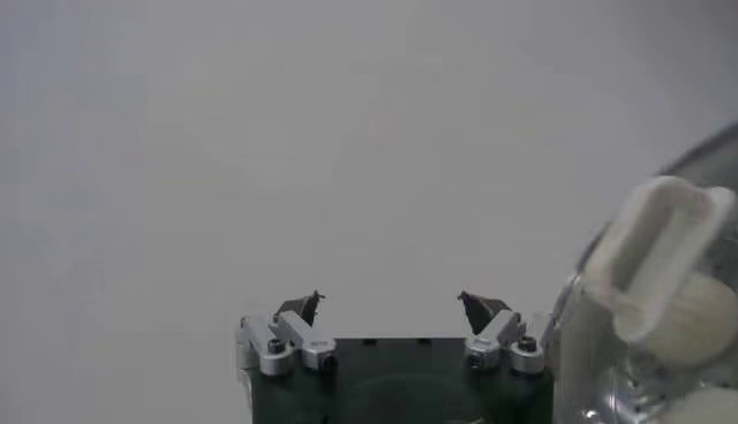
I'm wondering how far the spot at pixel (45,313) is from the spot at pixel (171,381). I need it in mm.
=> It comes to 211 mm.
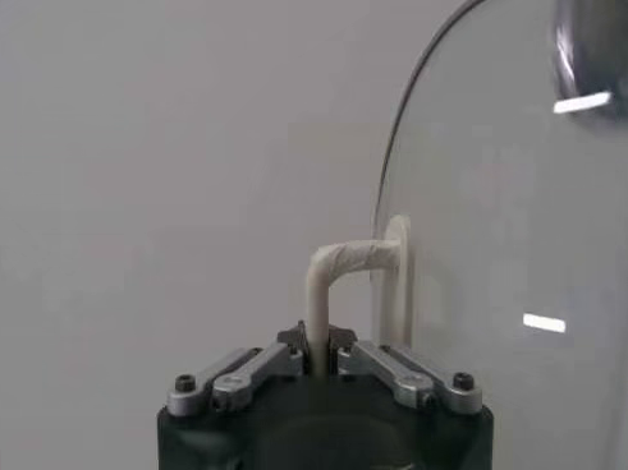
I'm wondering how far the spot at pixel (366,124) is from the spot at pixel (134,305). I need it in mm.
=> It comes to 426 mm.
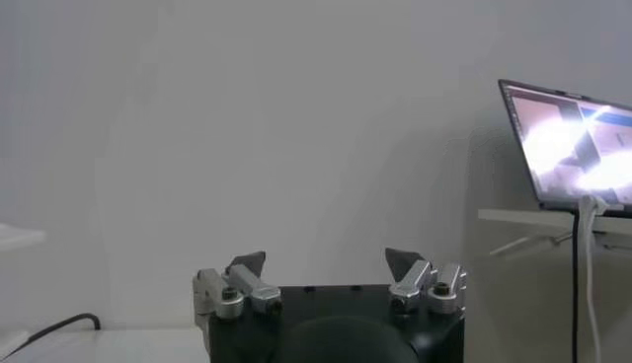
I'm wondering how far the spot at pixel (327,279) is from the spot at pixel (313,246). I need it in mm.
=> It comes to 61 mm.
